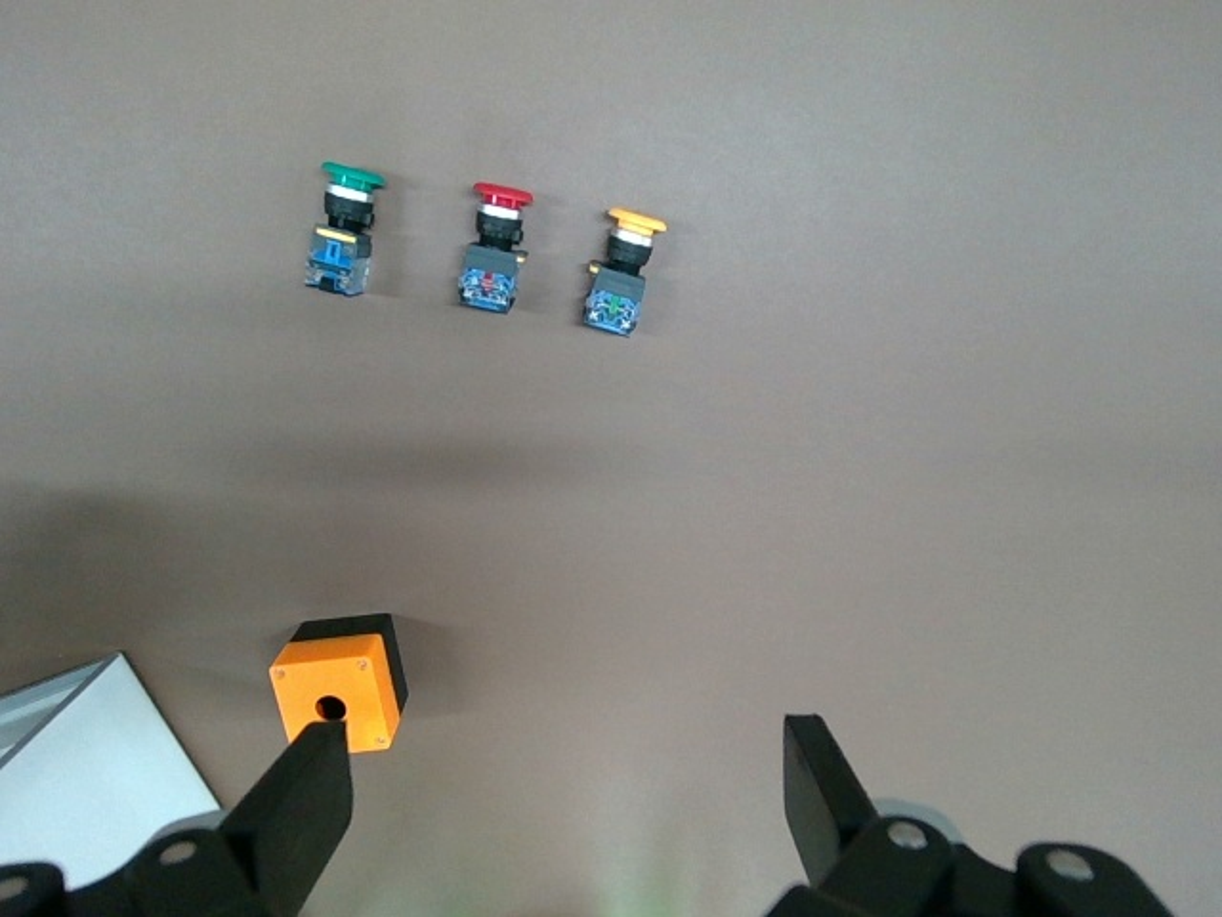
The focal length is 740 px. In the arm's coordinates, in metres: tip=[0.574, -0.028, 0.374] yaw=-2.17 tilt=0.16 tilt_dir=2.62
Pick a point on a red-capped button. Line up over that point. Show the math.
Red-capped button: at (499, 195)
Going straight down, the gripper lands at: (587, 397)
Offset right in the picture ≈ -0.052 m
Offset up in the picture ≈ 0.135 m
Picture right, in the arm's axes = (cos(yaw), sin(yaw)) = (cos(-2.17), sin(-2.17)) = (-0.564, -0.826)
Picture up, in the arm's axes = (-sin(yaw), cos(yaw)) = (0.826, -0.564)
Move = offset right · picture right + offset up · picture up = -0.052 · (-0.564, -0.826) + 0.135 · (0.826, -0.564) = (0.141, -0.033) m
New position = tip + move = (0.574, -0.028) + (0.141, -0.033) = (0.715, -0.061) m
Distance to move = √(0.141² + (-0.033)²) = 0.145 m
Lined up before moving (within 0.02 m)? 0.145 ≥ 0.02, so no
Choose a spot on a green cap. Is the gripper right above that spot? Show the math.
Green cap: at (346, 176)
Going straight down, the gripper lands at: (587, 397)
Offset right in the picture ≈ -0.144 m
Offset up in the picture ≈ 0.147 m
Picture right, in the arm's axes = (cos(yaw), sin(yaw)) = (cos(-2.17), sin(-2.17)) = (-0.564, -0.826)
Picture up, in the arm's axes = (-sin(yaw), cos(yaw)) = (0.826, -0.564)
Move = offset right · picture right + offset up · picture up = -0.144 · (-0.564, -0.826) + 0.147 · (0.826, -0.564) = (0.203, 0.036) m
New position = tip + move = (0.574, -0.028) + (0.203, 0.036) = (0.777, 0.008) m
Distance to move = √(0.203² + 0.036²) = 0.206 m
Lined up (within 0.02 m)? 0.206 ≥ 0.02, so no
